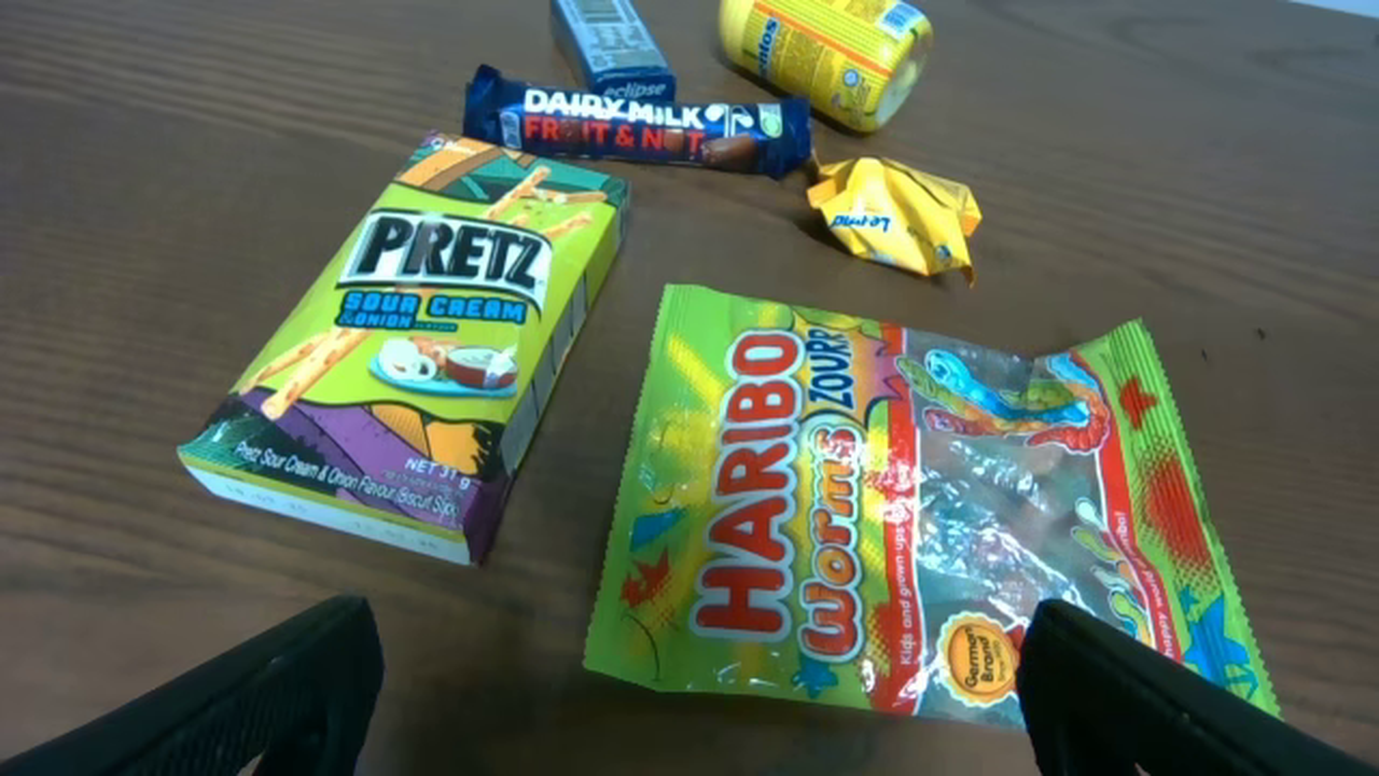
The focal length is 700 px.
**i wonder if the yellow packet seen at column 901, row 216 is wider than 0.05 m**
nope

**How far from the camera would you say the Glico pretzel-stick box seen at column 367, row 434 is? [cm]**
18 cm

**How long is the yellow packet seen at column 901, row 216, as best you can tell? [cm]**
7 cm

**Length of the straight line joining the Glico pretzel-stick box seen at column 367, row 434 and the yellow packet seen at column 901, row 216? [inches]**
8 in

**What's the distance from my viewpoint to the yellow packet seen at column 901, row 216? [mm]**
276 mm

